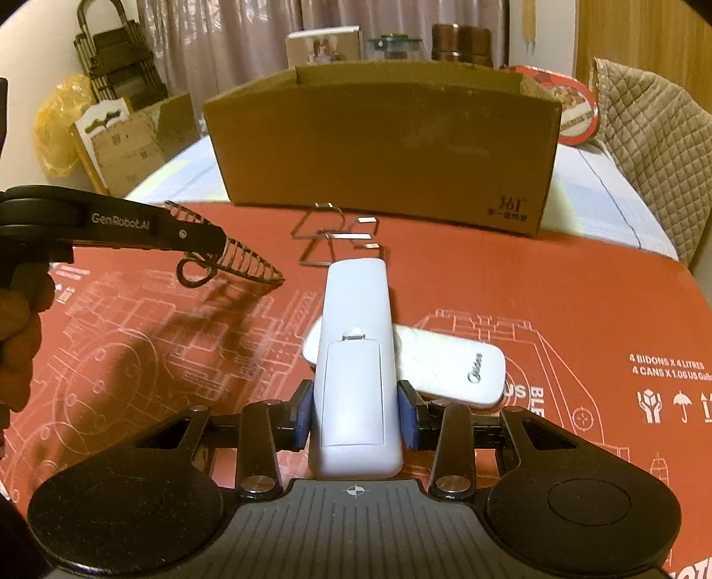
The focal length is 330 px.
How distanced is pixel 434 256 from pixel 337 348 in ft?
0.515

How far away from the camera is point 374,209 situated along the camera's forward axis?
311 mm

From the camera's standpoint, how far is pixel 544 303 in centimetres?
21.8

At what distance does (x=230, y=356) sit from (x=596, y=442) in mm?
235

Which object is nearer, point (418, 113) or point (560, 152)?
point (418, 113)

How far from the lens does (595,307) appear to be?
0.208 meters

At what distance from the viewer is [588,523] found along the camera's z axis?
3.8 cm

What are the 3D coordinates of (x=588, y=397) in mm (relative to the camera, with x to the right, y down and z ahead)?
(144, 56, 160)

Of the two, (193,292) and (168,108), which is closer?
(193,292)

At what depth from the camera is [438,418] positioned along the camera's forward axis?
0.298 ft

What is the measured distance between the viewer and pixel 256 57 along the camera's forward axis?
1.204 meters

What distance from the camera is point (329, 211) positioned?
326 millimetres

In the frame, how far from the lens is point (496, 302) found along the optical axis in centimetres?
22.3

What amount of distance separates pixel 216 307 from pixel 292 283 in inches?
2.46

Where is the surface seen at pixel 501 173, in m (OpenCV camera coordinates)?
(0.123, -0.108, 0.240)

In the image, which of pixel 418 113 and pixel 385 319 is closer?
pixel 385 319

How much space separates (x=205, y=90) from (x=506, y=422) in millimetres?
1936

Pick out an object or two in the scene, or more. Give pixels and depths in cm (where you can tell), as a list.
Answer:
- wire puzzle (338, 241)
- mat (579, 312): 20.7 cm
- box (383, 143): 25.5 cm
